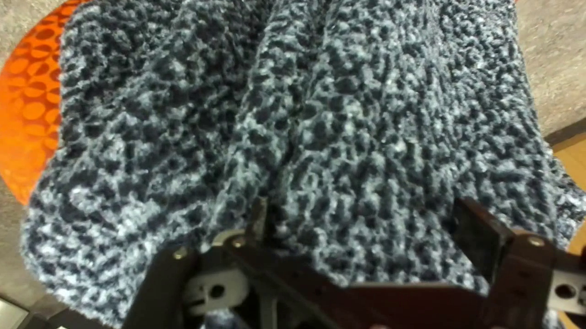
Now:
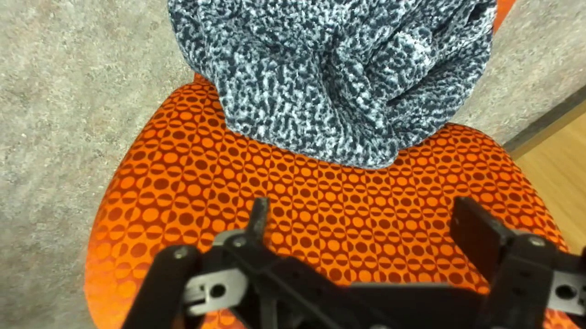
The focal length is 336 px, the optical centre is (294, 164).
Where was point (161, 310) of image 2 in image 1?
on the gripper
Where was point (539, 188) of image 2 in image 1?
hidden
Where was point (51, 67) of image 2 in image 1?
out of view
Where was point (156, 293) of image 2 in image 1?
on the gripper
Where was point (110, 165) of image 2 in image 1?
hidden
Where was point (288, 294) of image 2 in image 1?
on the gripper
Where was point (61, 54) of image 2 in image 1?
out of view
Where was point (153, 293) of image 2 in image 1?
on the gripper
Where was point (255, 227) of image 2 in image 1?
on the gripper
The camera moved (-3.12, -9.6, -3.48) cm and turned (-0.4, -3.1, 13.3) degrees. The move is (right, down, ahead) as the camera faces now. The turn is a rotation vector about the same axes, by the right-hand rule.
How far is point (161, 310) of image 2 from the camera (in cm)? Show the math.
In image 1: it moves with the camera, so can't triangulate
Estimated depth ~ 8.4 cm
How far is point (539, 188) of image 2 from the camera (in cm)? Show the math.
In image 1: hidden, so can't triangulate
Estimated depth ~ 107.4 cm
